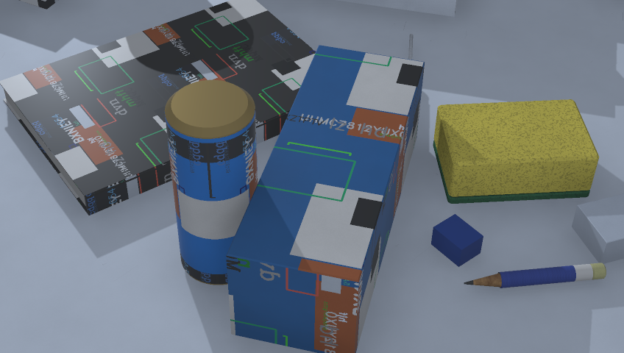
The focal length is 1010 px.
(1) width of the block at (457, 240)?
[A] 4.8 centimeters [B] 3.3 centimeters [C] 2.2 centimeters
Solution: B
(2) Need the farther of the pen and the book from the camera.
[A] the pen [B] the book
Solution: B
(3) Let me check the distance from the block at (457, 240) to the box at (326, 204).
[A] 1.3 centimeters [B] 5.4 centimeters [C] 10.9 centimeters [D] 2.7 centimeters
Solution: C
(4) i need the depth for the block at (457, 240)
[A] 67.2 centimeters [B] 35.4 centimeters
Solution: A
